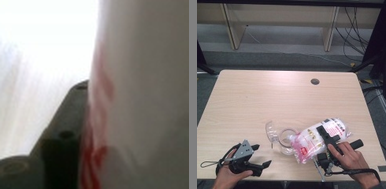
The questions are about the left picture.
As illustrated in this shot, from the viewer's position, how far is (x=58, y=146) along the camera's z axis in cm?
8.3

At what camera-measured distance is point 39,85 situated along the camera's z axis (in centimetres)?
30.5

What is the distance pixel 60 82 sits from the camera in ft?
1.127

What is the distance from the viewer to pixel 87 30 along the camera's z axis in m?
0.359

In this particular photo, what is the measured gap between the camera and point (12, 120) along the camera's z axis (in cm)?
28.5

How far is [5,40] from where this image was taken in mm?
243

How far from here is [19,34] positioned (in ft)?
0.833

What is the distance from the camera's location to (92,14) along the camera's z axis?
353 mm

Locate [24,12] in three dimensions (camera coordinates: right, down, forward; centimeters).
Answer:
(-4.6, -5.6, 25.1)

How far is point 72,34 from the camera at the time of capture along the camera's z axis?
0.332 meters

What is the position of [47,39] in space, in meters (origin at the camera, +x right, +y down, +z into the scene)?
(-0.036, -0.044, 0.293)
